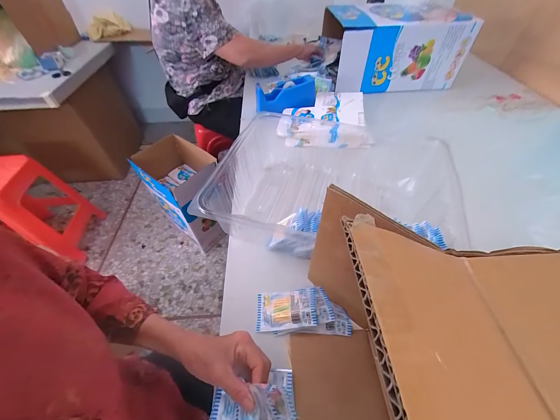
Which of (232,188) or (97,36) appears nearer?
(232,188)

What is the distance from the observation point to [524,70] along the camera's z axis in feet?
3.235

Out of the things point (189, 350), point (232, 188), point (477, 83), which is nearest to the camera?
point (189, 350)

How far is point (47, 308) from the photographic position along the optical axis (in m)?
0.231

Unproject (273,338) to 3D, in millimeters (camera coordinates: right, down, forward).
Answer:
(-11, 217, 398)

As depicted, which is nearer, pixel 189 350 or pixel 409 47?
pixel 189 350

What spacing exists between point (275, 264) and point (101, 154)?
1.448m

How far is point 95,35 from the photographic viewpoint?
52.23 inches

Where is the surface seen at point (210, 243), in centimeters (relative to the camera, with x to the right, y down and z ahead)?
(-36.9, 17.7, 125.8)

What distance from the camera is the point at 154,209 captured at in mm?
1405

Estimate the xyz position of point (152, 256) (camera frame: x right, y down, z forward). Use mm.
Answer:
(-661, 243, 1222)

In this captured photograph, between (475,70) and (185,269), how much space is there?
1.506m

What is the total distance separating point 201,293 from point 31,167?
35.91 inches

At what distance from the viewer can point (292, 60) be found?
3.001ft

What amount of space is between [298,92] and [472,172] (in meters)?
0.599

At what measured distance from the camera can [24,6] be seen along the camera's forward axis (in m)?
1.096

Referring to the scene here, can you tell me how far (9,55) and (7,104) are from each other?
355 millimetres

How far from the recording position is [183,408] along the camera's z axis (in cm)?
40.2

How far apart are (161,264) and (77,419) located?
1080 mm

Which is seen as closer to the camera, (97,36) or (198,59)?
(198,59)

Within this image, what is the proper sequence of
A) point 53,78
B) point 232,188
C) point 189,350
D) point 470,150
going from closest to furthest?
point 189,350, point 232,188, point 470,150, point 53,78

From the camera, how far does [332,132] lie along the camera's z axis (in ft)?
2.274

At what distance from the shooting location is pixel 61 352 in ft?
0.737
